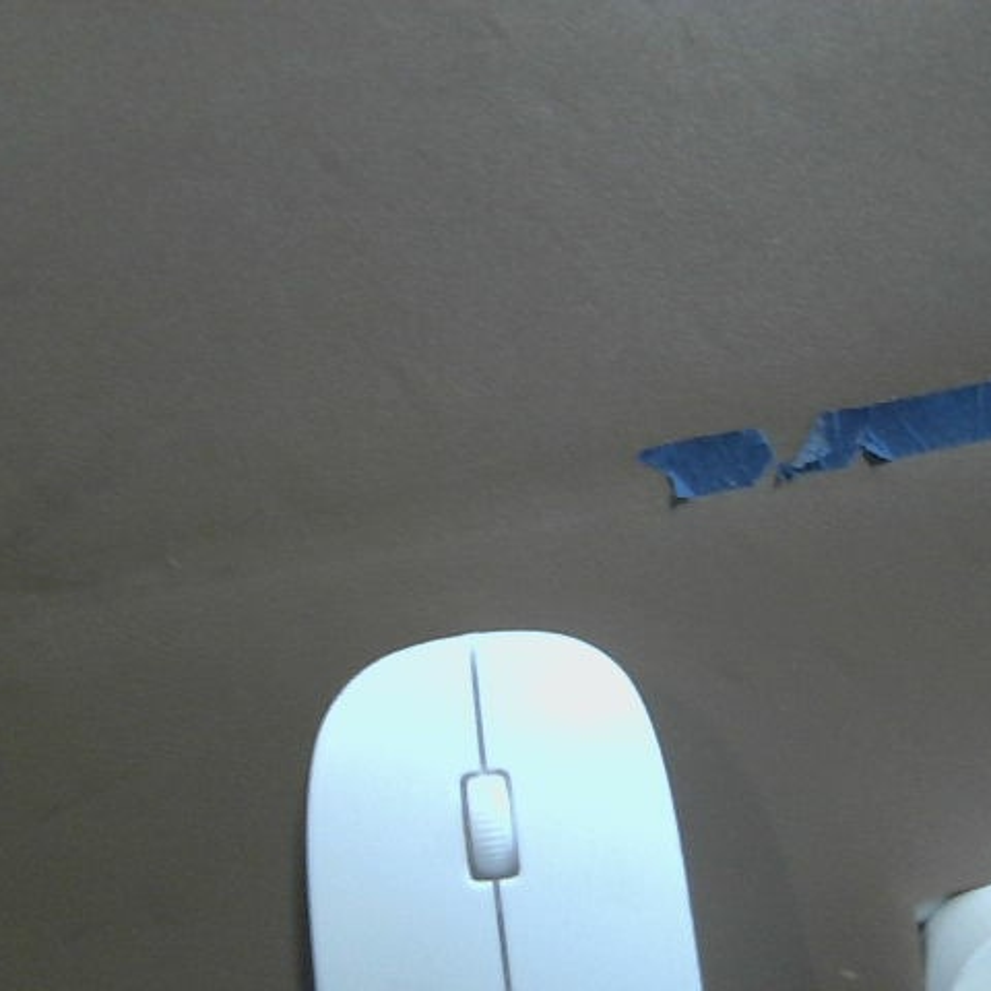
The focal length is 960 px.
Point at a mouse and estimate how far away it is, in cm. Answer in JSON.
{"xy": [496, 841], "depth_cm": 14.2}
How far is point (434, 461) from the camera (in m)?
0.163
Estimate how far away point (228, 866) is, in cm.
16.4
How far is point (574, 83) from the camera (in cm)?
16.3
